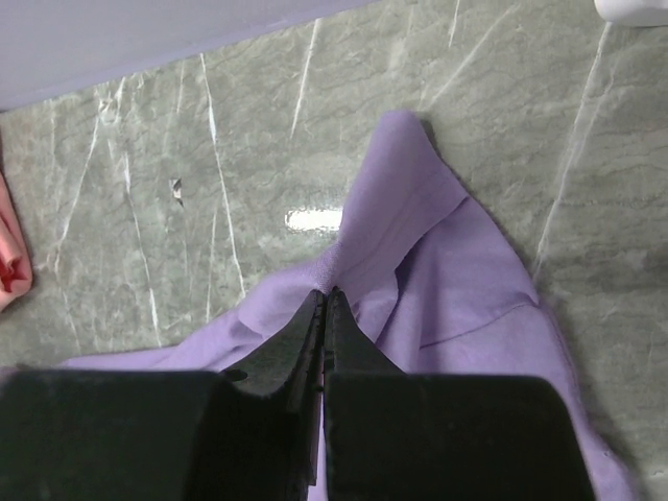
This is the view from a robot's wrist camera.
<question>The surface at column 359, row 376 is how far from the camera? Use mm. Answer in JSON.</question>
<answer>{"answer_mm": 34}</answer>
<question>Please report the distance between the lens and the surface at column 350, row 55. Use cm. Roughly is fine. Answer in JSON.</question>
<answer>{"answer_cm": 22}</answer>
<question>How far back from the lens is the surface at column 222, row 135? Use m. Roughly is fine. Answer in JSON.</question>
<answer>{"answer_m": 0.27}</answer>
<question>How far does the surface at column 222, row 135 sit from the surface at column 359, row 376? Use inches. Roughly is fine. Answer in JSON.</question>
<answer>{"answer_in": 10}</answer>
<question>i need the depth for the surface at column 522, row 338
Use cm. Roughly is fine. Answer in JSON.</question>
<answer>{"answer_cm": 19}</answer>
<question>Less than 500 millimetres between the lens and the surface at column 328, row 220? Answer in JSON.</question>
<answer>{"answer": true}</answer>
